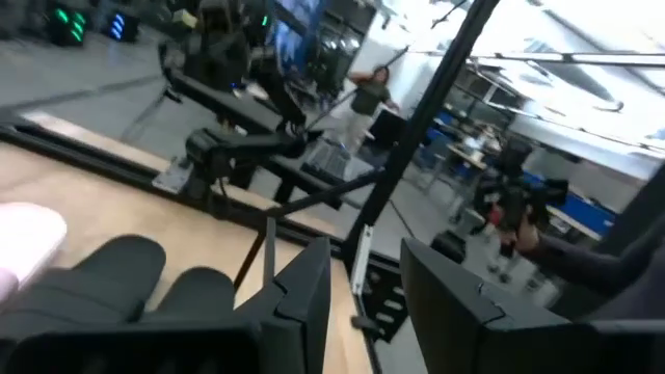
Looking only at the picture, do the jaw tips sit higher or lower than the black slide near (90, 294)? In the picture, the jaw tips appear higher than the black slide near (90, 294).
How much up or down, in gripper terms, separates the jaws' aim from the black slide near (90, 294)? Jog 0.130 meters down.
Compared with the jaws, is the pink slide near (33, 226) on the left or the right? That's left.
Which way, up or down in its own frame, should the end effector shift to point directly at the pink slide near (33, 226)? Move down.
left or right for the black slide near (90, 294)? left
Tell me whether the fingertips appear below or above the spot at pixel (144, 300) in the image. The fingertips appear above the spot at pixel (144, 300) in the image.
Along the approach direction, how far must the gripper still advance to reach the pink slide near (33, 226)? 0.222 meters from the fingertips.
